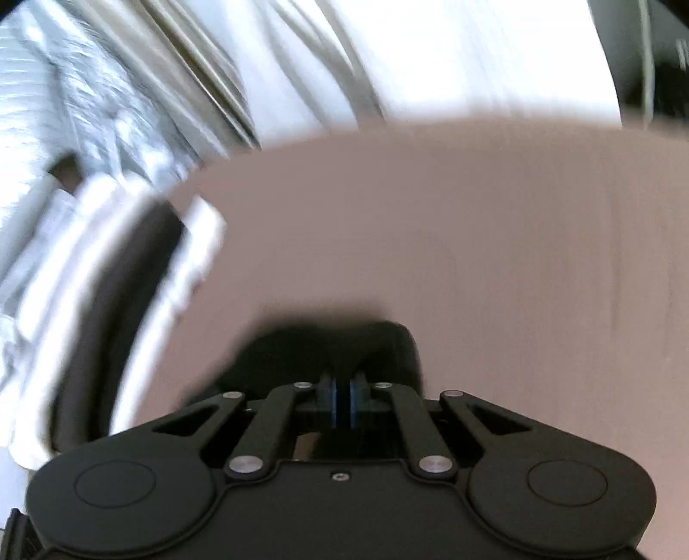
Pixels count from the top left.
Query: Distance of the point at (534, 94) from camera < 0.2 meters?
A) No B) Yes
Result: A)
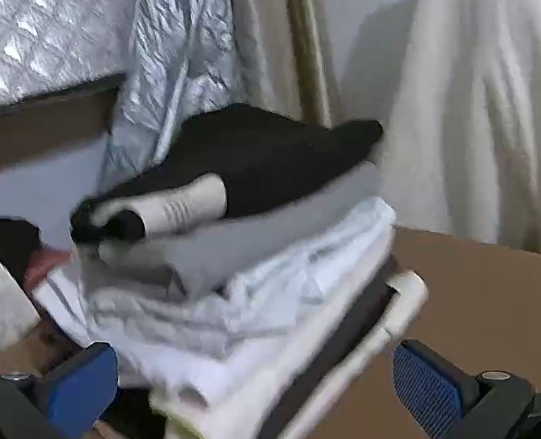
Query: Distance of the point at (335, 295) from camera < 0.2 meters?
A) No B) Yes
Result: A)
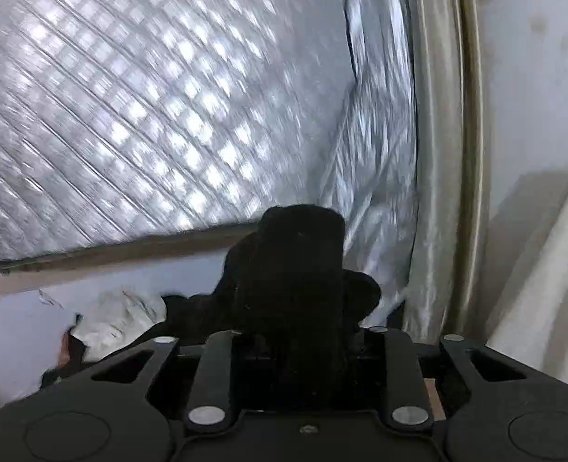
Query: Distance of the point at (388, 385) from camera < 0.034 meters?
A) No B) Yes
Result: A)
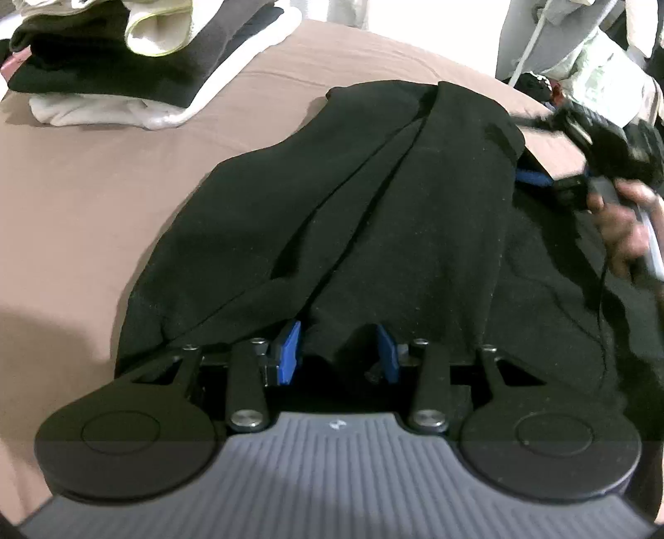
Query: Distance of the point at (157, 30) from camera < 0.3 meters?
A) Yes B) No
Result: A)
